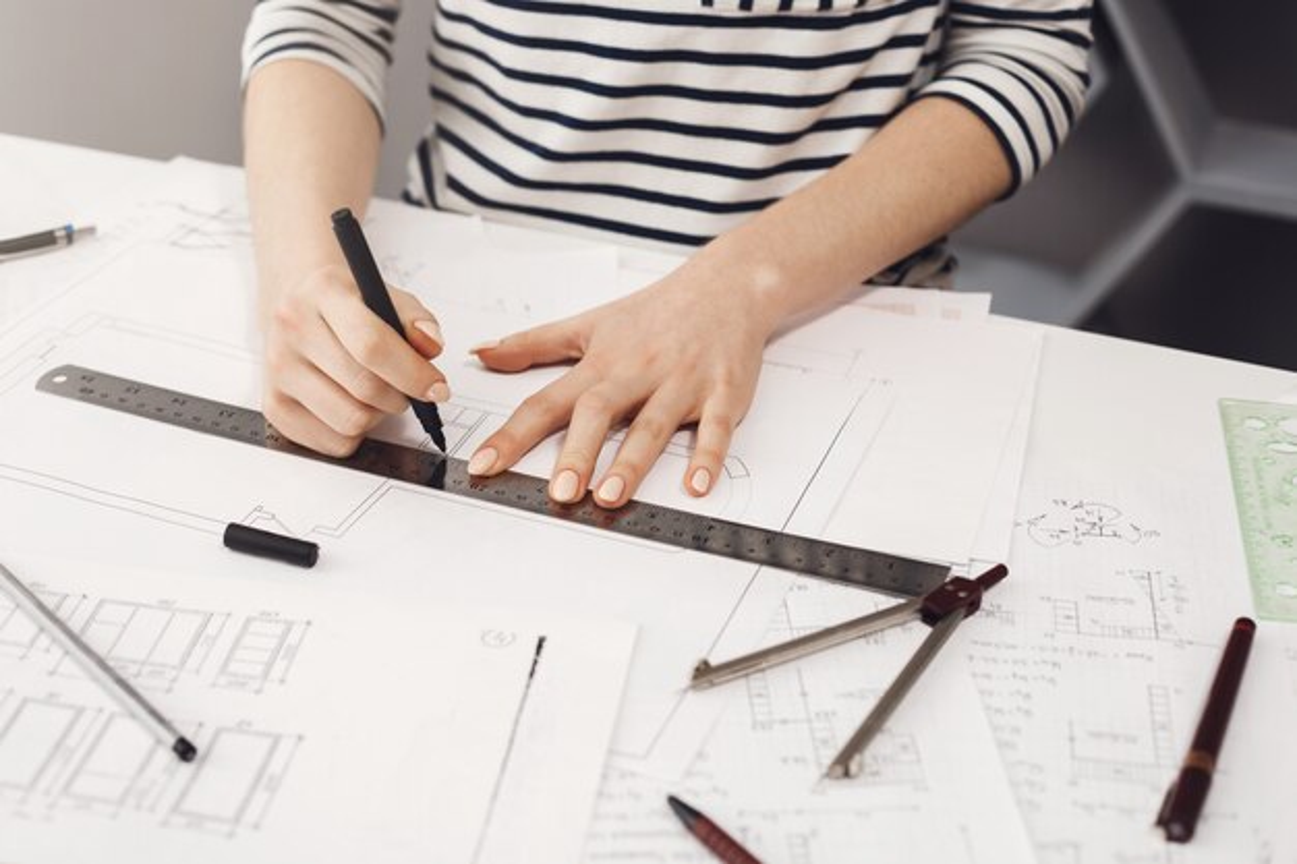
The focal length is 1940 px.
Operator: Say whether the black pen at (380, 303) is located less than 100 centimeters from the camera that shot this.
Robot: Yes
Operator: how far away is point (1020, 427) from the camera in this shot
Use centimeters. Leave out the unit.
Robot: 89.8
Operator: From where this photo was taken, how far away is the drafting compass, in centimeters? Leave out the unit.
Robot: 78.3
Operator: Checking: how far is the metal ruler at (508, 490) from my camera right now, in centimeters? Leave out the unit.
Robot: 84.6
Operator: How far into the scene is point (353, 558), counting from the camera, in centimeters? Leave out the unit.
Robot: 80.0
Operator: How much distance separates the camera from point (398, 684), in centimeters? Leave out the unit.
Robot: 73.9
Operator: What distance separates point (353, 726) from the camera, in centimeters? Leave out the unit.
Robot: 72.4
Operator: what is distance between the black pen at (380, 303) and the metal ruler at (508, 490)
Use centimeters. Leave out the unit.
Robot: 9.8
